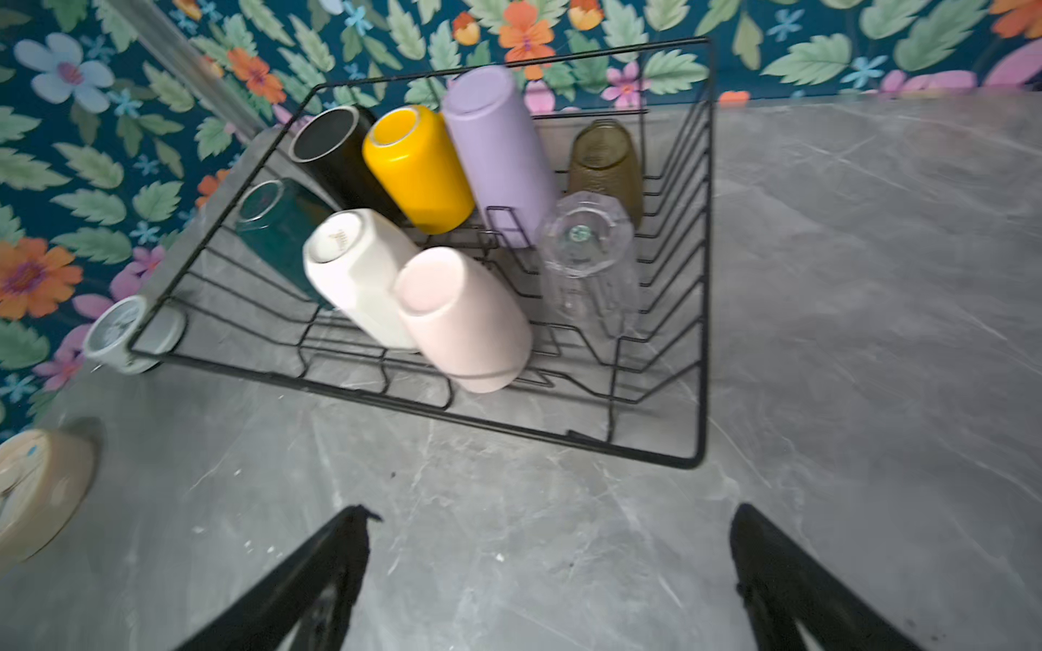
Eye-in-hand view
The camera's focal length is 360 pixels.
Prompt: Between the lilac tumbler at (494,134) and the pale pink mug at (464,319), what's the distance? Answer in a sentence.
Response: A straight line from the lilac tumbler at (494,134) to the pale pink mug at (464,319) would be 13.8 centimetres long.

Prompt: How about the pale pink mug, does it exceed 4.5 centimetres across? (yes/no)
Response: Yes.

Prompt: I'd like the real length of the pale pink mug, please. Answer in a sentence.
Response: Measured along its longest side, the pale pink mug is about 12.1 centimetres.

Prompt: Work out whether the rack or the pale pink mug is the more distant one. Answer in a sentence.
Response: Comparing the pale pink mug and the rack, the more distant object is the rack.

